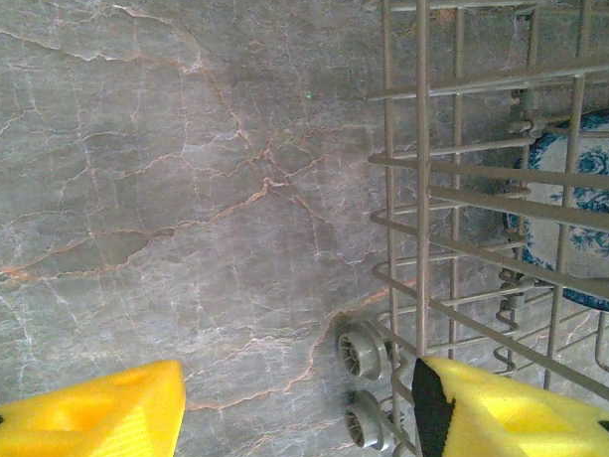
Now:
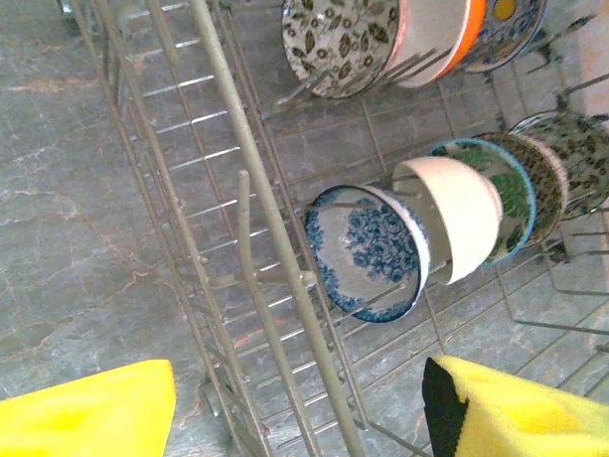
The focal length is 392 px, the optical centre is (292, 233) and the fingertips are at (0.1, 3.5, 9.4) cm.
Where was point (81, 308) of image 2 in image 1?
[188, 219]
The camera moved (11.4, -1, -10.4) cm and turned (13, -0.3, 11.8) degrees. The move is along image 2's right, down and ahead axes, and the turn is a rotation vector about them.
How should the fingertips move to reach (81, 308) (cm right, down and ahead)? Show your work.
Same point in image 1: (188, 219)
Lens distortion: small
Without the rotation = (188, 219) rotated by (-13, 0.3, -11.8) degrees = (196, 330)
Disparity in x = 196 - 81 = 115 px
Pixels from centre = 196 - 292 = -96 px
Depth = (focal length · move right - pixels from centre · move ahead) / disparity = (392 · 11.4 - (-96) · (-10.4)) / 115 = (4468.8 - 998.4) / 115 = 3470.4 / 115 = 30.2 cm
Right of the camera = (x - centre x) · depth / focal length = (81 - 292) · 30.2 / 392 = -16.3 cm
Down from the camera = (y - centre y) · depth / focal length = (308 - 233) · 30.2 / 392 = 5.8 cm
Offset = (right, down, depth) - fingertips = (-16.3, 5.8, 30.2) - (0.1, 3.5, 9.4) = (-16.4, 2.3, 20.8) cm
If I closed now, would that point be between the fingertips? no
